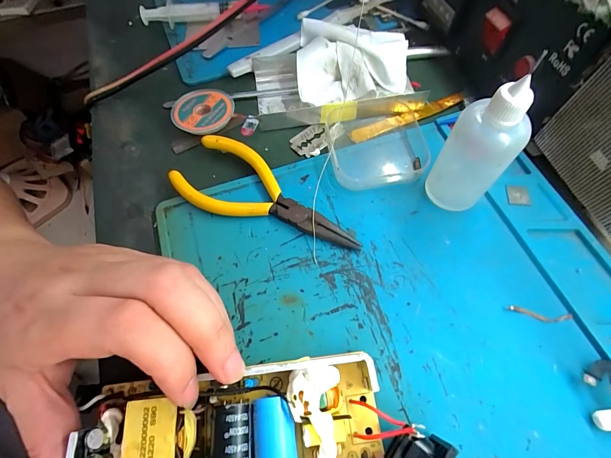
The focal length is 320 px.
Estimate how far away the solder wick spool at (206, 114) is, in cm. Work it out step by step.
Opposite edges: (170, 113), (234, 112)
Real span parallel to the image plane: about 4.9 cm
Span in pixels = sqrt((234 - 170)^2 + (113 - 112)^2) = 64 px
Distance from the camera = focal length * real span / span in pixels = 320 * 4.9 / 64 = 24.5 cm
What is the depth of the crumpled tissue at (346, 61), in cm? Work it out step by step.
Opposite edges: (296, 61), (406, 61)
Real span parallel to the image plane: about 8.6 cm
Span in pixels = 406 - 296 = 110 px
Distance from the camera = focal length * real span / span in pixels = 320 * 8.6 / 110 = 25.0 cm
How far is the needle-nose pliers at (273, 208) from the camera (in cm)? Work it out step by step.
Opposite edges: (169, 181), (361, 245)
Real span parallel to the image plane: about 13.0 cm
Span in pixels = sqrt((361 - 169)^2 + (245 - 181)^2) = 202 px
Distance from the camera = focal length * real span / span in pixels = 320 * 13.0 / 202 = 20.6 cm
